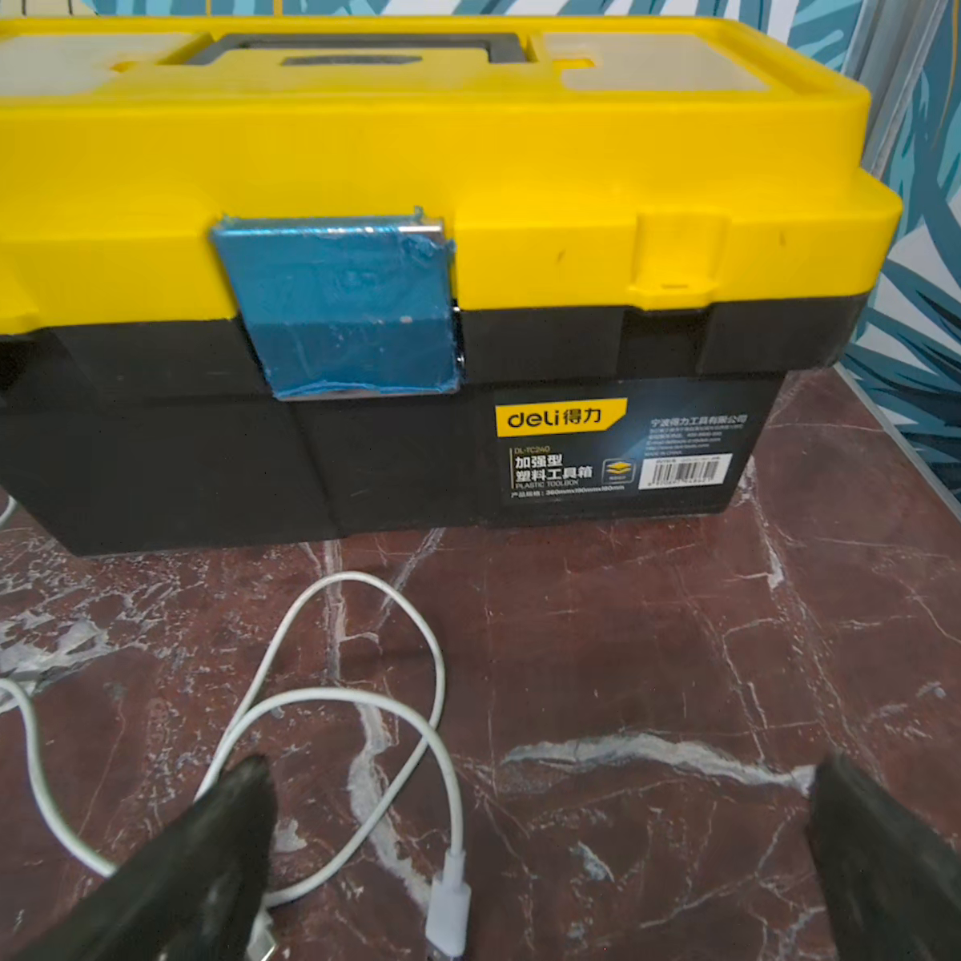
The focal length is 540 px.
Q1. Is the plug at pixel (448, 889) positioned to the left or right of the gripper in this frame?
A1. left

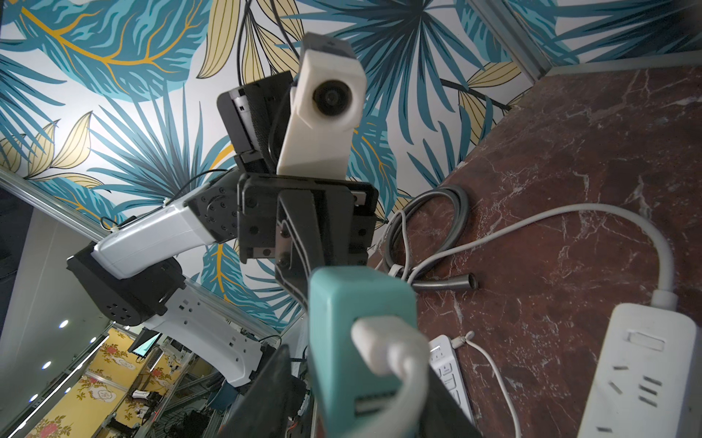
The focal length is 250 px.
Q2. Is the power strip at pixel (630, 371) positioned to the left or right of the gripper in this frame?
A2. right

